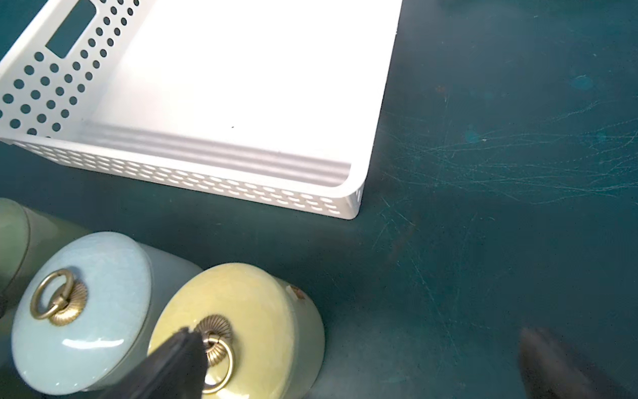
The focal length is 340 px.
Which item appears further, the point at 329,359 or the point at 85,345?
the point at 329,359

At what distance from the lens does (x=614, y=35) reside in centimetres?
30.7

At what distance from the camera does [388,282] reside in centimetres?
27.4

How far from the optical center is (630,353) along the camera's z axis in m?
0.224

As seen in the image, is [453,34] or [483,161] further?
[453,34]

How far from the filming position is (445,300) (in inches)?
10.27

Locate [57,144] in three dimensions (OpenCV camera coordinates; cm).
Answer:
(-21.0, -4.4, 29.7)

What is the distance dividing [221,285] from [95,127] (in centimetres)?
28.6

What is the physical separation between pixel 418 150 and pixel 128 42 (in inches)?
14.33

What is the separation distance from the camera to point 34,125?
0.349 meters

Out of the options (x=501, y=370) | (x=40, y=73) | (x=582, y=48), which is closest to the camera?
(x=501, y=370)

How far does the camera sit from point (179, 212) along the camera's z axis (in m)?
0.335

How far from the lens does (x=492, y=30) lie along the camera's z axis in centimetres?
33.6

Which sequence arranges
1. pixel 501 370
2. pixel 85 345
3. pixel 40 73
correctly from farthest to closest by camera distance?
pixel 40 73, pixel 501 370, pixel 85 345

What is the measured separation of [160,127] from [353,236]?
23.3 centimetres

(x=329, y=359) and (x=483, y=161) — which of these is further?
(x=483, y=161)

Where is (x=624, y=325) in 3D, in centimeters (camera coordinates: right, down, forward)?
(21.9, 8.4, 23.0)

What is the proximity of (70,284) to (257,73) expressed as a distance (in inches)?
9.69

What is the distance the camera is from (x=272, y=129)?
0.346 meters

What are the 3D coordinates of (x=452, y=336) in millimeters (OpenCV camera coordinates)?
(99, 93, 252)

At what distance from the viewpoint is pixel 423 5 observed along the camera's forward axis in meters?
0.367

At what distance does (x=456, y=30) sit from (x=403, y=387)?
1.062ft

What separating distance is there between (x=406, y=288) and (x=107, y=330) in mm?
196
